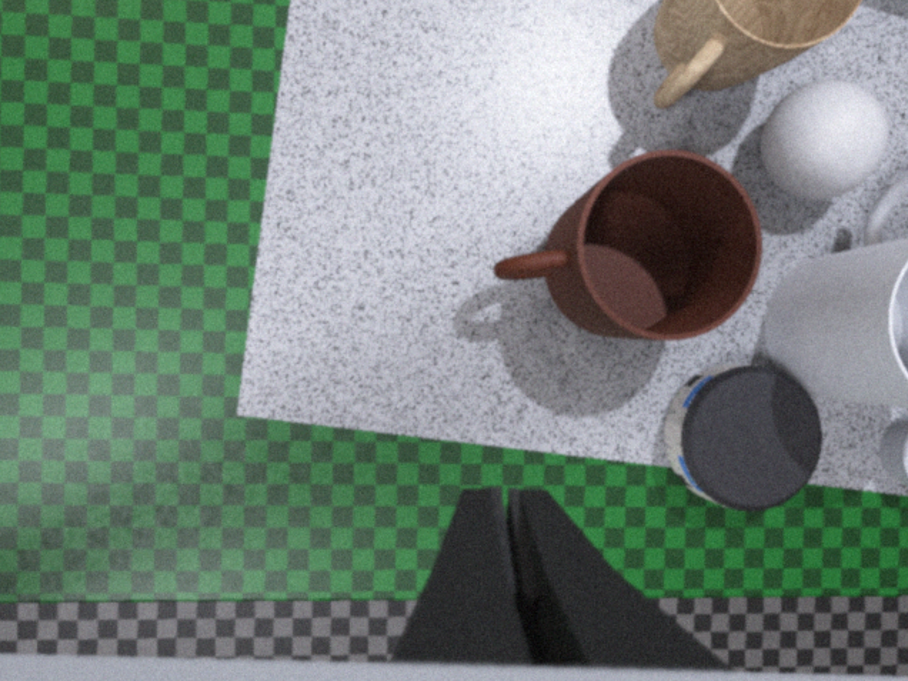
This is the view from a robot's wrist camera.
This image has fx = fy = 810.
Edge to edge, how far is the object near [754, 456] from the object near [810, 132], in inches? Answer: 4.0
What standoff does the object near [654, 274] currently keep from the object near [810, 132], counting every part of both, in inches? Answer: 2.0
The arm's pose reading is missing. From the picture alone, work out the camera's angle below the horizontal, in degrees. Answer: 83
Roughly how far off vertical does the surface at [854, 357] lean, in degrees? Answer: 0
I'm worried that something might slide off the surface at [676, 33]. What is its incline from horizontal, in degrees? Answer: 84
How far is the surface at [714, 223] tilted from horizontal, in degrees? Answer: 88
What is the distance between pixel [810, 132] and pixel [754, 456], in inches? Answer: 7.2
